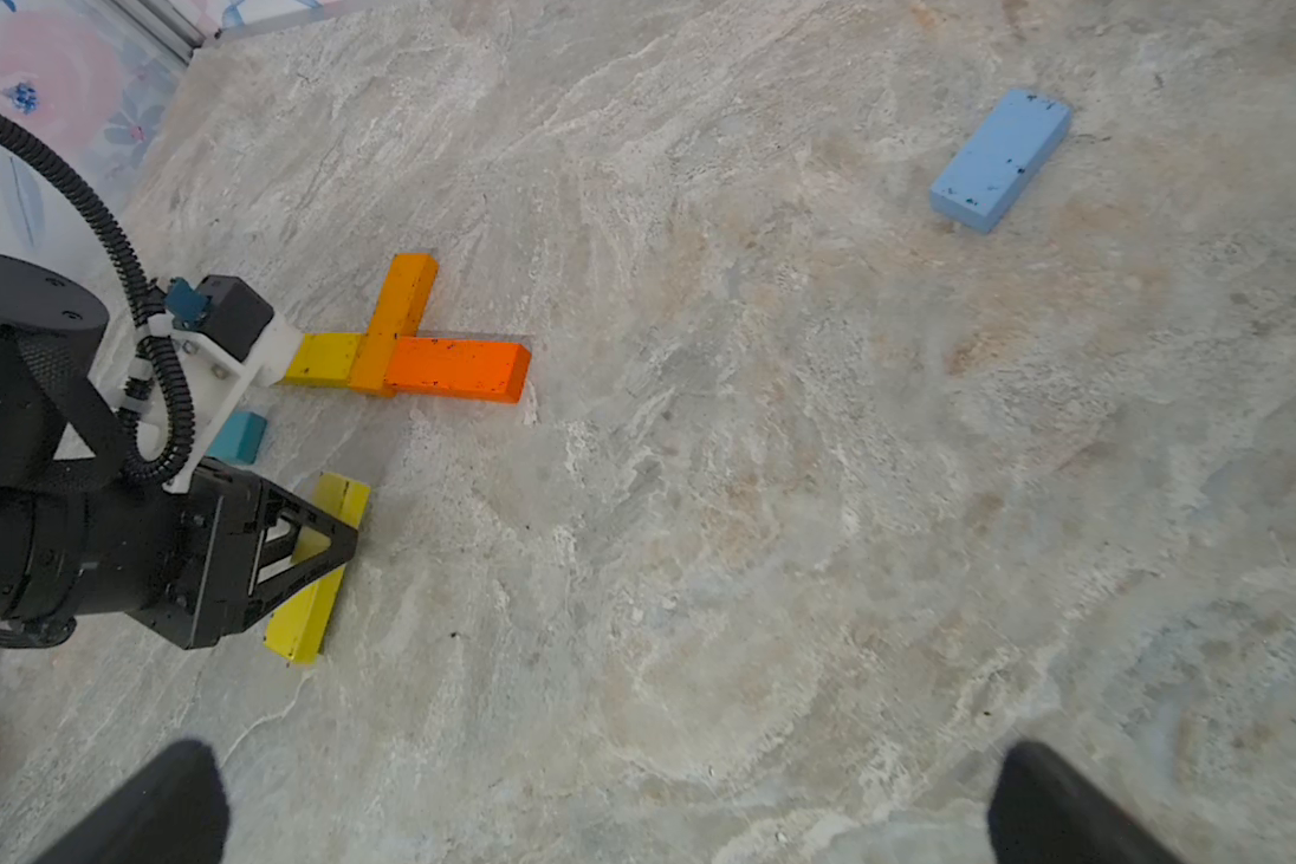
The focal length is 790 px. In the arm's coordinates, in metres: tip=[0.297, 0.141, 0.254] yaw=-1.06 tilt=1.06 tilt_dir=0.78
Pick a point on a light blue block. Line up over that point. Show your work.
Light blue block: at (1000, 157)
Going straight down, the gripper lands at: (908, 826)
Offset right in the picture: about 0.086 m
Offset up in the picture: about 0.245 m
Picture right, in the arm's axes = (cos(yaw), sin(yaw)) = (cos(-1.06), sin(-1.06)) = (0.489, -0.872)
Picture up, in the arm's axes = (-sin(yaw), cos(yaw)) = (0.872, 0.489)
Move = offset right * picture right + offset up * picture up = 0.086 * (0.489, -0.872) + 0.245 * (0.872, 0.489) = (0.256, 0.045) m
Goal = tip + move = (0.297, 0.141) + (0.256, 0.045) = (0.553, 0.186) m
Distance to move = sqrt(0.256^2 + 0.045^2) = 0.260 m
Lined up before the move (within 0.02 m)? 0.260 >= 0.02, so no
